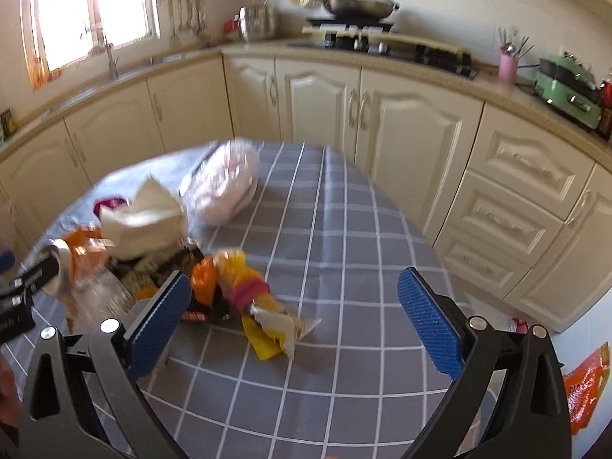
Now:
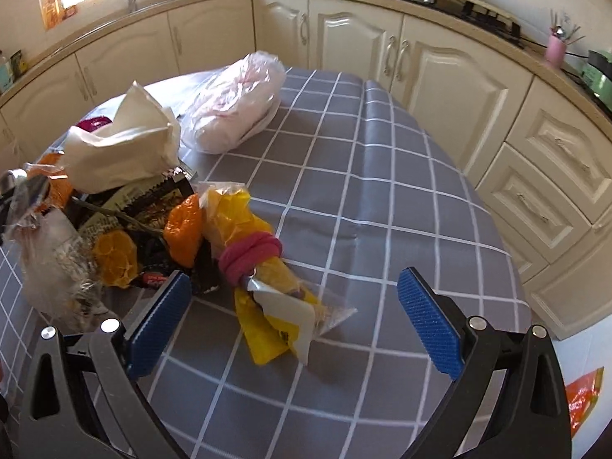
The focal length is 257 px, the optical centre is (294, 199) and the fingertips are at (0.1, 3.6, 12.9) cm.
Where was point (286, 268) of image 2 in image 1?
[274, 299]
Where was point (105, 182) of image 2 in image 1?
[135, 251]
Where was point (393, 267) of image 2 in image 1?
[347, 292]
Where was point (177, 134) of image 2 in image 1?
[186, 214]
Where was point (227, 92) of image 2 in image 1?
[217, 177]
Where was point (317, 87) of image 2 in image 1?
[285, 160]
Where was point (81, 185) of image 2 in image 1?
[116, 254]
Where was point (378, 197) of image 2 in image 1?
[335, 244]
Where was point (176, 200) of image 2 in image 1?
[191, 262]
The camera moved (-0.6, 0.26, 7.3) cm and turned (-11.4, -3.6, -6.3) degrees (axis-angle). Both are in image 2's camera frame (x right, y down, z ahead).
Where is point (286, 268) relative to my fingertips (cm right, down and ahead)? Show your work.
Same point in image 1: (274, 299)
Lens distortion: too large to triangulate
Depth by eye ≈ 12.2 cm
Right of the camera = (x - centre x) * depth / focal length = (286 - 294) * 12.2 / 257 = -0.4 cm
Down from the camera = (y - centre y) * depth / focal length = (268 - 199) * 12.2 / 257 = 3.3 cm
From the fingertips = (right, down, depth) - fingertips = (-0.4, 3.3, 12.2) - (0.1, 3.6, 12.9) = (-0.5, -0.3, -0.7) cm
Between the fingers? yes
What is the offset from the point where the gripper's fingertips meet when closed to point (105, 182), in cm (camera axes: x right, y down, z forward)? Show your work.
Same point in image 1: (135, 251)
Lens distortion: too large to triangulate
Depth by eye ≈ 14.3 cm
Right of the camera ≈ -13.2 cm
Down from the camera ≈ -1.1 cm
From the fingertips = (right, down, depth) - fingertips = (-13.2, -1.1, 14.3) - (0.1, 3.6, 12.9) = (-13.3, -4.7, 1.4) cm
Between the fingers? no
